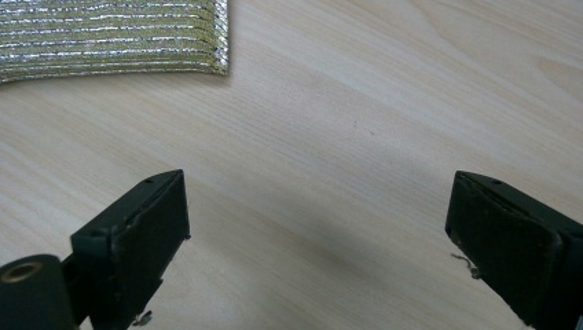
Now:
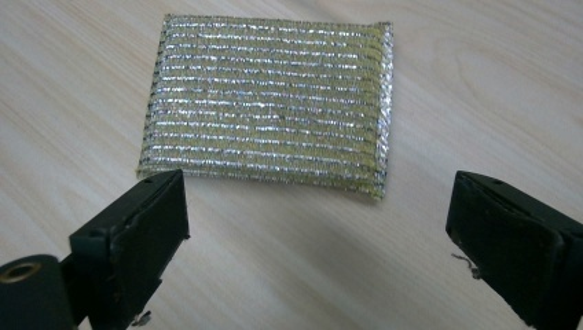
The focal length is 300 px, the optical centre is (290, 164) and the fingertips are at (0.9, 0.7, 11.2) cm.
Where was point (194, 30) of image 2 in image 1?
out of view
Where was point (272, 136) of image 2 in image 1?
[108, 23]
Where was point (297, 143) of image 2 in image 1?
[132, 27]
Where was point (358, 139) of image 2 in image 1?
[191, 17]
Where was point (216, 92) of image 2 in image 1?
out of view
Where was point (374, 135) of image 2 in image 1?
[209, 14]
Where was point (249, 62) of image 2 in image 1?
out of view
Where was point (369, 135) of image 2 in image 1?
[203, 13]
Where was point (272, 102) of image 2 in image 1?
out of view
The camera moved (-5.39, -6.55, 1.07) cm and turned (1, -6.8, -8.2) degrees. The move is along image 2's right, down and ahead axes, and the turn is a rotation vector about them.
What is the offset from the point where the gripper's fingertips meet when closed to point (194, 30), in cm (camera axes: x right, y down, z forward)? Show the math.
Match in image 1: out of view, so can't triangulate
Depth ~ 16.9 cm
Right of the camera = (x - centre x) * depth / focal length = (194 - 290) * 16.9 / 300 = -5.4 cm
Down from the camera = (y - centre y) * depth / focal length = (30 - 164) * 16.9 / 300 = -7.5 cm
From the fingertips = (right, down, depth) - fingertips = (-5.4, -7.5, 16.9) - (0.9, 0.7, 11.2) = (-6.3, -8.2, 5.7) cm
Would closing now pinch that exact spot? no
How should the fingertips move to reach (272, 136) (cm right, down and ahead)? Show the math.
Match in image 1: (108, 23)
Lens distortion: small
Without the rotation = (108, 23) rotated by (-1, 6.8, 8.2) degrees = (174, 17)
Disparity in y = 17 - 136 = -119 px
Pixels from centre = 17 - 164 = -147 px
Depth = (focal length * move down - pixels from centre * move ahead) / disparity = (300 * (-6.55) - (-147) * 1.07) / (-119) = (-1965 - (-157.29)) / (-119) = -1807.71 / (-119) = 15.2 cm
Right of the camera = (x - centre x) * depth / focal length = (272 - 290) * 15.2 / 300 = -0.9 cm
Down from the camera = (y - centre y) * depth / focal length = (136 - 164) * 15.2 / 300 = -1.4 cm
From the fingertips = (right, down, depth) - fingertips = (-0.9, -1.4, 15.2) - (0.9, 0.7, 11.2) = (-1.8, -2.1, 4.0) cm
Would closing now pinch that exact spot? no
